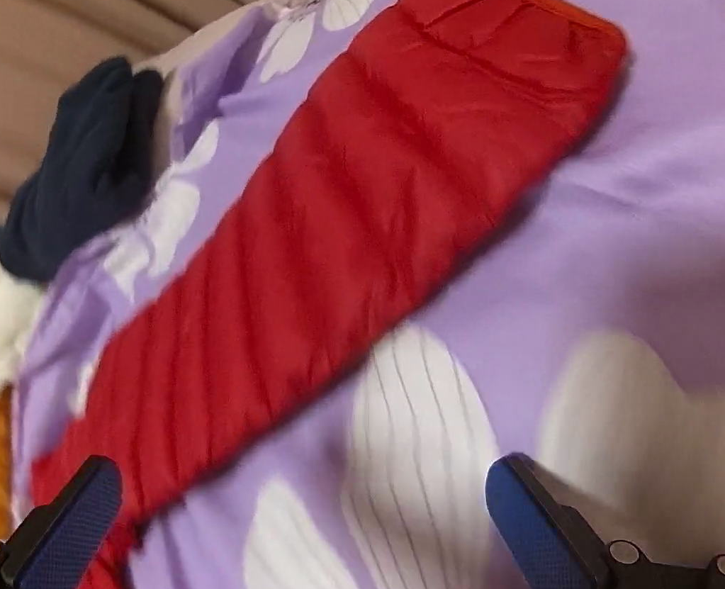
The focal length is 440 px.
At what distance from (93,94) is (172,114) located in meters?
0.096

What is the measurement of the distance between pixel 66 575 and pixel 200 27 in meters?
1.440

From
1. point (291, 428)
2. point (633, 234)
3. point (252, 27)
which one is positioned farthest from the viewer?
point (252, 27)

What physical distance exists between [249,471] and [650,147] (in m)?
0.202

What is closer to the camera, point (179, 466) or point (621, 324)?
point (621, 324)

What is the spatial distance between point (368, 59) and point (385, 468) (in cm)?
17.2

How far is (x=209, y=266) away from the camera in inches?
9.25

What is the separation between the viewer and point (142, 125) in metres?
0.404

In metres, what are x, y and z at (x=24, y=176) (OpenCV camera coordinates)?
(-0.959, -0.372, 0.955)

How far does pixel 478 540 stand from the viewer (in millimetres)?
107

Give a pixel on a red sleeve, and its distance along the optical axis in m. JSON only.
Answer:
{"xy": [351, 217], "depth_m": 0.164}

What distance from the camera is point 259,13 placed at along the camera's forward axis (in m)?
0.396

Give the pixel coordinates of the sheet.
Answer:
(698, 167)

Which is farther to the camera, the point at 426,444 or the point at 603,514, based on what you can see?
the point at 426,444

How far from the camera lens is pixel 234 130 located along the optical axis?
33.1 cm

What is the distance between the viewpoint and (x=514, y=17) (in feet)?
0.474

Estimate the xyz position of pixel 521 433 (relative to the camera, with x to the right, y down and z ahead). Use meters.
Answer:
(0.045, 0.038, 0.112)

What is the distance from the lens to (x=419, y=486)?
127 mm

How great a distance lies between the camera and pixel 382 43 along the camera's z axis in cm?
17.7
